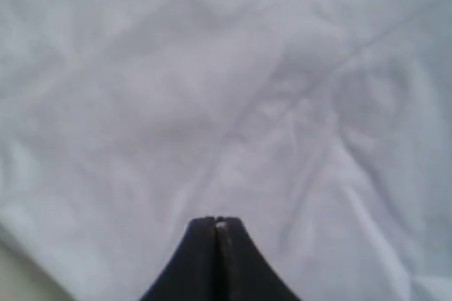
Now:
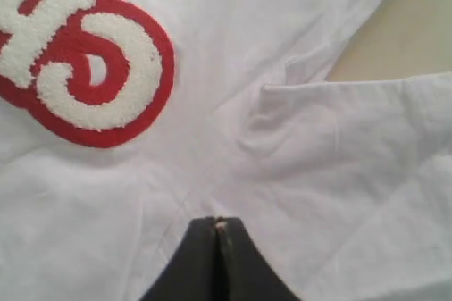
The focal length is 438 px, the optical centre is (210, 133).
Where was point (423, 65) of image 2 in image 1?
out of view
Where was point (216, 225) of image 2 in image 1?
on the gripper
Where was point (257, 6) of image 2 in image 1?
out of view
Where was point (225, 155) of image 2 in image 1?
out of view
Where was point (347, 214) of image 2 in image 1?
out of view
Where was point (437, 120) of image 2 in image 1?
out of view
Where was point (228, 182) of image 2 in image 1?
out of view
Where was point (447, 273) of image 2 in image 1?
out of view
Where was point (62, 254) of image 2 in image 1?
out of view
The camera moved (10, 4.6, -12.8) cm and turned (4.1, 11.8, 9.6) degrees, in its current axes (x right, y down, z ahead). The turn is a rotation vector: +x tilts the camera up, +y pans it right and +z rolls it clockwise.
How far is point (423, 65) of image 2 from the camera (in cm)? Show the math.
Match in image 1: out of view, so can't triangulate
Depth ≈ 25.7 cm
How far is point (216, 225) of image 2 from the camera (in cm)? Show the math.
Match in image 1: it moves with the camera, so can't triangulate
Depth ≈ 11.0 cm
